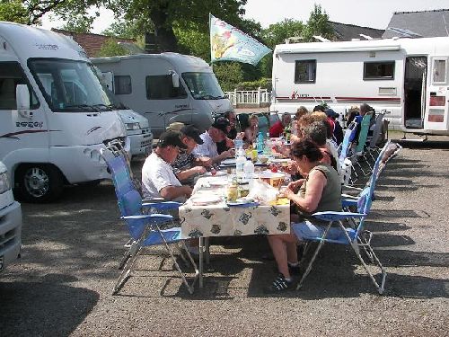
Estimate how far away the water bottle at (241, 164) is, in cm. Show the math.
Edge pixels: (241, 147), (240, 177)
Physical size: about 32.1 cm
Size in pixels = sqrt((241 - 240)^2 + (177 - 147)^2) = 30 px
Focal length: about 600 px
Distance = focal length * physical size / size in pixels = 600 * 32.1 / 30 = 642.0 cm
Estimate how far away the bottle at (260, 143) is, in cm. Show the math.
Edge pixels: (260, 131), (260, 153)
Physical size: about 30.7 cm
Size in pixels = 153 - 131 = 22 px
Distance = focal length * physical size / size in pixels = 600 * 30.7 / 22 = 837.3 cm
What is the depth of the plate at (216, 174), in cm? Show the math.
Edge pixels: (203, 174), (227, 174)
Physical size: about 26.1 cm
Size in pixels = 227 - 203 = 24 px
Distance = focal length * physical size / size in pixels = 600 * 26.1 / 24 = 652.5 cm
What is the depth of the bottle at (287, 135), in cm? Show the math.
Edge pixels: (287, 126), (287, 143)
Physical size: about 29.7 cm
Size in pixels = 143 - 126 = 17 px
Distance = focal length * physical size / size in pixels = 600 * 29.7 / 17 = 1048.2 cm
